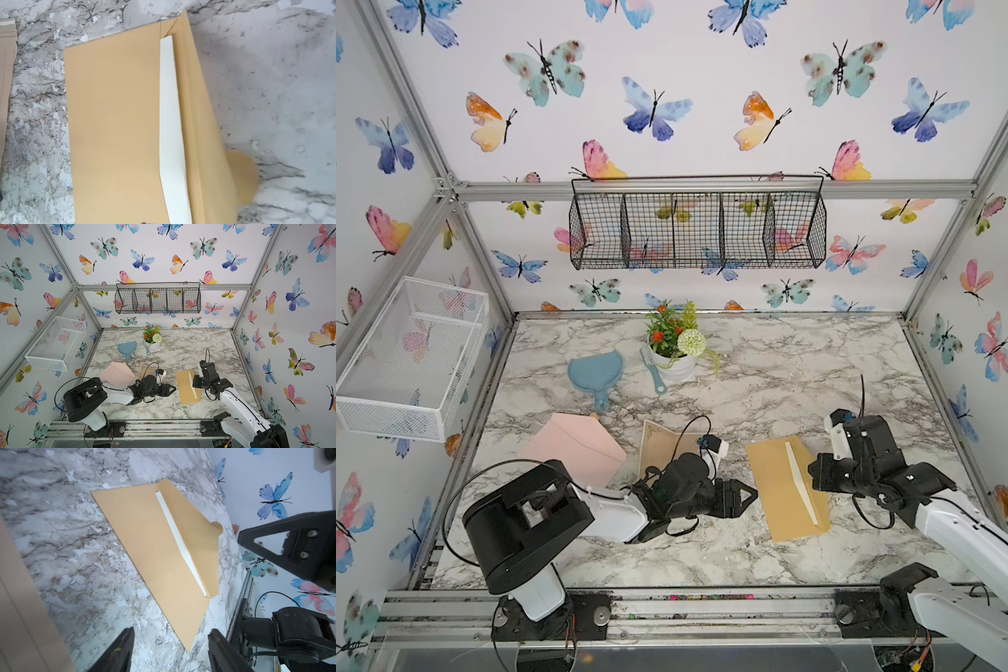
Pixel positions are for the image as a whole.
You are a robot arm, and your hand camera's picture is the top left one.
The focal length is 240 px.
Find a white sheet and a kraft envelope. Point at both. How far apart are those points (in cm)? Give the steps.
White sheet: pixel (174, 135), depth ≈ 17.7 cm
Kraft envelope: pixel (115, 135), depth ≈ 19.6 cm
Gap across the image ≈ 4.5 cm
Depth gap = 19.6 - 17.7 = 1.9 cm
Total distance = sqrt(gap across the image^2 + depth gap^2) = sqrt(4.5^2 + 1.9^2) = 4.9 cm
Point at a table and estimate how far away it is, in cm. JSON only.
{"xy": [307, 79], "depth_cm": 15.4}
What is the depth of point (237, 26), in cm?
17.2
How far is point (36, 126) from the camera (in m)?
0.232
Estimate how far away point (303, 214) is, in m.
0.151
